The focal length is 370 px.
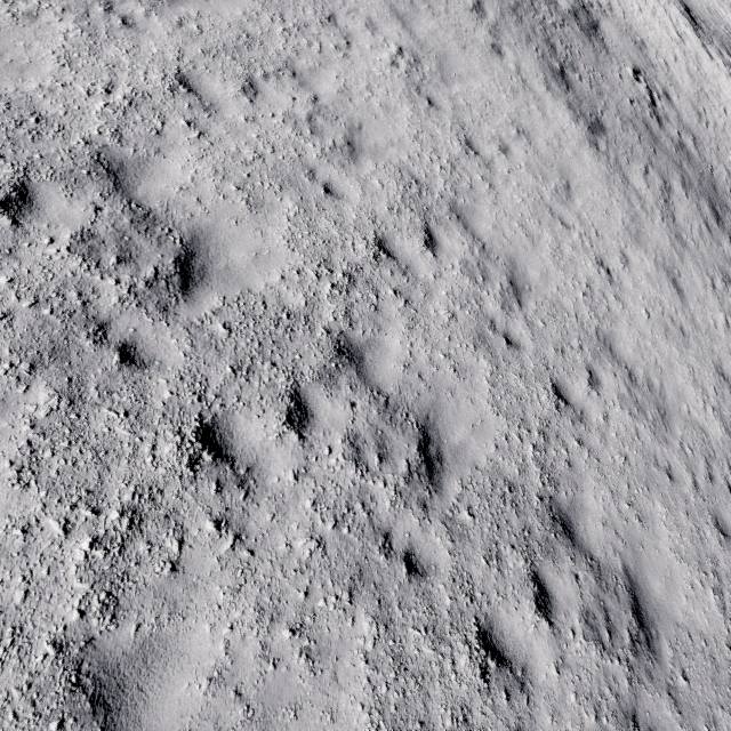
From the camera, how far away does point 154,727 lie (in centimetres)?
307

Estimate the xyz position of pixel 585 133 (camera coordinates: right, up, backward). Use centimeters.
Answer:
(644, 681, -1070)

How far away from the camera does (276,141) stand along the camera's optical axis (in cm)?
621

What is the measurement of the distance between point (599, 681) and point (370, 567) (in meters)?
3.53

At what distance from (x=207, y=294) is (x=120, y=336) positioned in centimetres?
113

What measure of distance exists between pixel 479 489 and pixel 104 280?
18.3 feet

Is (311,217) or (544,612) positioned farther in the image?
(311,217)

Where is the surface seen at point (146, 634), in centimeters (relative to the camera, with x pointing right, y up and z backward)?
(-196, -241, -327)

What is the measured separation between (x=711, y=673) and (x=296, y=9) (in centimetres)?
1401

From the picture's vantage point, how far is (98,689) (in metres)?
3.03

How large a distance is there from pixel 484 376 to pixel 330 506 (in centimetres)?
332

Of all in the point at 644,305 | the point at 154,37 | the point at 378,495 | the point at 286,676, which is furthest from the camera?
the point at 644,305

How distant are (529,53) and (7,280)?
14.2 metres

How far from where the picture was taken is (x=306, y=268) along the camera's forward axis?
553 cm

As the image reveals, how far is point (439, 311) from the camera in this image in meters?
6.21

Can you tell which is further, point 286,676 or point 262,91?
point 262,91

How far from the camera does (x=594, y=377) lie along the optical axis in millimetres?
7164

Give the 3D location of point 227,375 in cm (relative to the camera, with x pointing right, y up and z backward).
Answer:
(-168, -12, -447)

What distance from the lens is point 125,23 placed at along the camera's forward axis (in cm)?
590

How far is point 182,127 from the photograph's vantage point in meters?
5.59

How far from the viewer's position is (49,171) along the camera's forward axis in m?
4.61

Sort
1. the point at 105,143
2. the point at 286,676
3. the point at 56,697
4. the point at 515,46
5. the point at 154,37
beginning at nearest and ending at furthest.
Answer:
the point at 56,697 < the point at 286,676 < the point at 105,143 < the point at 154,37 < the point at 515,46

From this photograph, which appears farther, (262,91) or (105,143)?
(262,91)
